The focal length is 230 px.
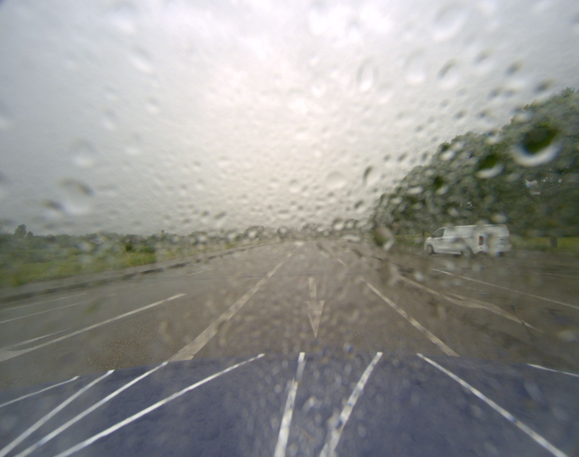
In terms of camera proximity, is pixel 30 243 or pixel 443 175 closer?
pixel 443 175

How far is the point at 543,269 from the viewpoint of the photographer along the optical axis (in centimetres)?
901

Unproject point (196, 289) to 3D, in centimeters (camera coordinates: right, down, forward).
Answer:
(-317, 211, 796)

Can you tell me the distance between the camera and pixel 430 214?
32113 millimetres

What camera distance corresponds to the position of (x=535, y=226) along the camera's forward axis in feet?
148

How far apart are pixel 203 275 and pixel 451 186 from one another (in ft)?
81.7

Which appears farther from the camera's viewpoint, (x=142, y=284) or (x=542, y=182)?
(x=542, y=182)

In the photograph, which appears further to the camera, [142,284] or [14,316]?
[142,284]

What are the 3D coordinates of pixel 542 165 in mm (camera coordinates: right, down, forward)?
(16014, -3951, 13731)

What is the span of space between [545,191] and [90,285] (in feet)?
92.4

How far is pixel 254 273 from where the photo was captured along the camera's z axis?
10.5 metres

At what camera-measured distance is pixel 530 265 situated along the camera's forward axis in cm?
993

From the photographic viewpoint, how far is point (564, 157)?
12982 millimetres

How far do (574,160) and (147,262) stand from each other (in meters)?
27.2

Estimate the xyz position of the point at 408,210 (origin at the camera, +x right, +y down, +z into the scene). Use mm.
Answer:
(19152, -2812, 35714)

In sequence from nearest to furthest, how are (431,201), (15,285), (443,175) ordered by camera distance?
1. (15,285)
2. (443,175)
3. (431,201)

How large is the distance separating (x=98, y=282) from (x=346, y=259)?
1239 cm

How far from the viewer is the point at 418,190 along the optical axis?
25.9 meters

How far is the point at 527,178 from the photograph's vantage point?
14.6m

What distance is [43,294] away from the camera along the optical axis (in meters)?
8.46

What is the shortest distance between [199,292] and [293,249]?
19.6m

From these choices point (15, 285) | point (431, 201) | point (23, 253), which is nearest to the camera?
point (15, 285)

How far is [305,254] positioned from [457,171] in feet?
59.8
